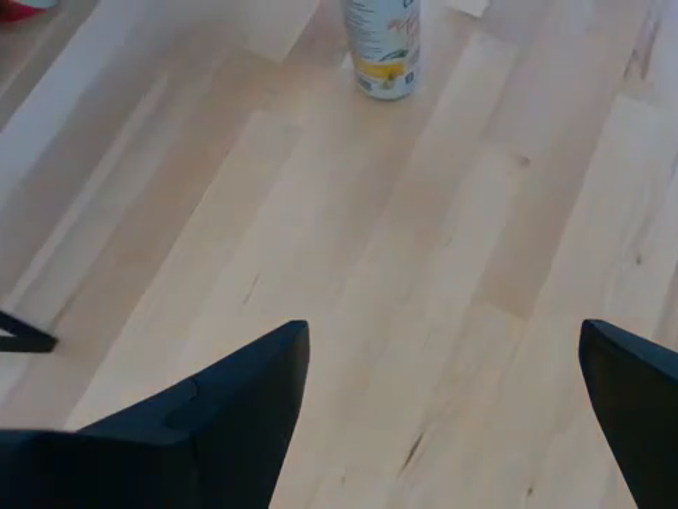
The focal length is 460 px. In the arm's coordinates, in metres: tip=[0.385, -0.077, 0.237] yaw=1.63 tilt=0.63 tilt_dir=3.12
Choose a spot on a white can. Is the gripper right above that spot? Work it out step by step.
White can: pixel (382, 20)
Going straight down, the gripper lands at: (394, 374)
Gap right in the picture ≈ -0.012 m
Gap up in the picture ≈ 0.230 m
Picture right, in the arm's axes = (cos(yaw), sin(yaw)) = (cos(1.63), sin(1.63)) = (-0.059, 0.998)
Picture up, in the arm's axes = (-sin(yaw), cos(yaw)) = (-0.998, -0.059)
Move = gap right × picture right + gap up × picture up = -0.012 × (-0.059, 0.998) + 0.230 × (-0.998, -0.059) = (-0.229, -0.026) m
Target = tip + move = (0.385, -0.077) + (-0.229, -0.026) = (0.156, -0.103) m
Distance to move = √((-0.229)² + (-0.026)²) = 0.230 m
Lined up (within 0.02 m)? 0.230 ≥ 0.02, so no
